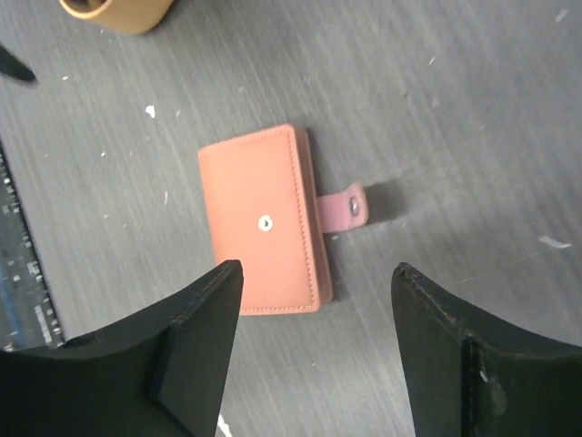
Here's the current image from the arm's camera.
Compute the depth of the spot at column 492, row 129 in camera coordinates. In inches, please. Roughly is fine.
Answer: Estimated at 7 in.
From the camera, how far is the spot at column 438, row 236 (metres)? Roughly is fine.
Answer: It's about 0.20 m away.
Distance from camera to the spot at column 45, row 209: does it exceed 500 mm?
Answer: No.
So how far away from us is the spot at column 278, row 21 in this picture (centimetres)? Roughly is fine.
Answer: The camera is 24 cm from the spot at column 278, row 21.
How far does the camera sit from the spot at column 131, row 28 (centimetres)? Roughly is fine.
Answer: I'd estimate 28 cm.
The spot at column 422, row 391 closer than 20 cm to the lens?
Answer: Yes.
